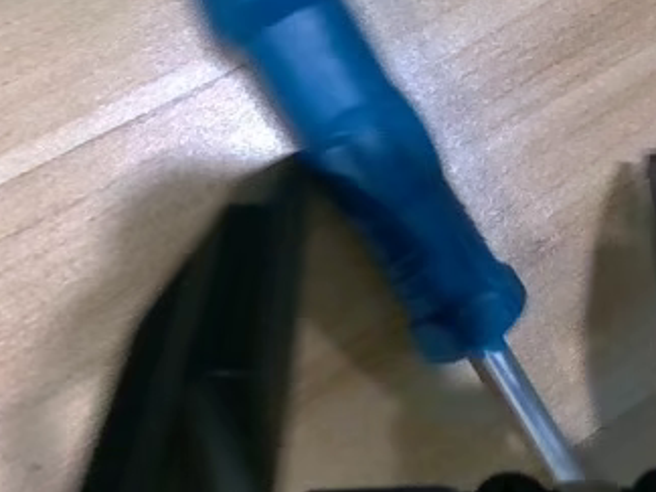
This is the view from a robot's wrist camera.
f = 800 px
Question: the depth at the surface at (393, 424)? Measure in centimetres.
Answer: 13.5

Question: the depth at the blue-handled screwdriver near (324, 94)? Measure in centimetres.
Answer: 11.7

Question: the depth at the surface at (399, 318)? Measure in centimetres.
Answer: 13.5

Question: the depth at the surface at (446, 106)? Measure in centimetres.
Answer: 13.4

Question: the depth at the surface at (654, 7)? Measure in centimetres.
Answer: 13.5

